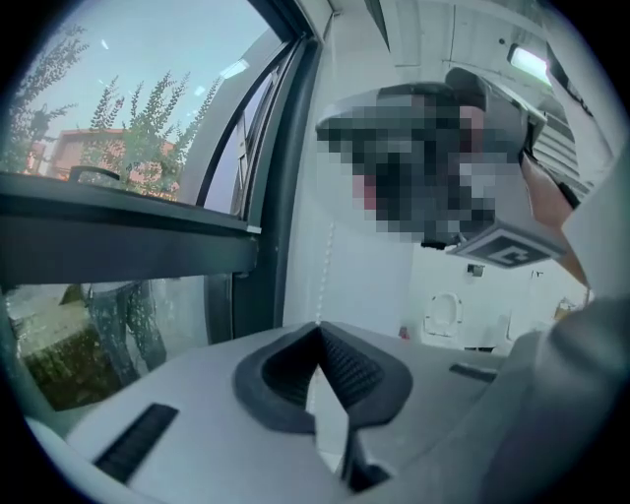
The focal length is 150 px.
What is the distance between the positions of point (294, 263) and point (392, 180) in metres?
0.233

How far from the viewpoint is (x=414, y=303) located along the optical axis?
1211 millimetres

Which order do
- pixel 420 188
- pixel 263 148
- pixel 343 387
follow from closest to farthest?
pixel 343 387 < pixel 420 188 < pixel 263 148

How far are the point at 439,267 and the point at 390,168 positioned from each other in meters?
1.534

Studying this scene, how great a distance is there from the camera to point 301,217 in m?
0.294

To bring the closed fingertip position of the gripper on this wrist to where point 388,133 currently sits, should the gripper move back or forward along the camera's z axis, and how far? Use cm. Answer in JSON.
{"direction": "back", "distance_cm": 2.7}

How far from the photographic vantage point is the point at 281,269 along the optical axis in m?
0.282

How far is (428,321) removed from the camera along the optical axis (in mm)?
1140

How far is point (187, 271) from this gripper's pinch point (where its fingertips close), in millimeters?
194

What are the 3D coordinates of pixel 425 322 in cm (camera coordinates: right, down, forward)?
(105.7, 69.2, 115.2)

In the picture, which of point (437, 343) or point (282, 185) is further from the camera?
point (437, 343)

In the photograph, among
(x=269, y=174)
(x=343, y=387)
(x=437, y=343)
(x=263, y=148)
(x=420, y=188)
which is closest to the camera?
(x=343, y=387)

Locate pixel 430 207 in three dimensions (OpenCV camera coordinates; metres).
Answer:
(0.084, -0.032, 0.091)

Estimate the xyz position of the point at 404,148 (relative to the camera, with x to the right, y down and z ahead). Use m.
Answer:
(0.073, -0.085, 0.098)

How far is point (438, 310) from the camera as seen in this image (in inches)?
44.08

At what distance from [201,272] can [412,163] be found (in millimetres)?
280

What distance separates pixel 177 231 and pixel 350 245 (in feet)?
0.861

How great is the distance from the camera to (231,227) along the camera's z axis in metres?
0.213

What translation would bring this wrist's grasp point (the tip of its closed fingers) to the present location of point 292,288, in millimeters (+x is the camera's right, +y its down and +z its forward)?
(-54, 25, 186)

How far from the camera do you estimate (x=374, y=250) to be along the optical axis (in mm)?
242

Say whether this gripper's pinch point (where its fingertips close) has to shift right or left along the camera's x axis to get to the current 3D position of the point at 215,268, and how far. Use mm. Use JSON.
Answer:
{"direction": "left", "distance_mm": 166}

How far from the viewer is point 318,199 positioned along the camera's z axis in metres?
0.281

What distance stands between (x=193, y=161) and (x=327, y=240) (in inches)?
15.79

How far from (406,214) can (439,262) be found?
1518 mm

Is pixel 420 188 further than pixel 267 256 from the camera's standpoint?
No

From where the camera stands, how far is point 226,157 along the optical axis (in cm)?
33.4

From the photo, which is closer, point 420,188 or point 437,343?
point 420,188
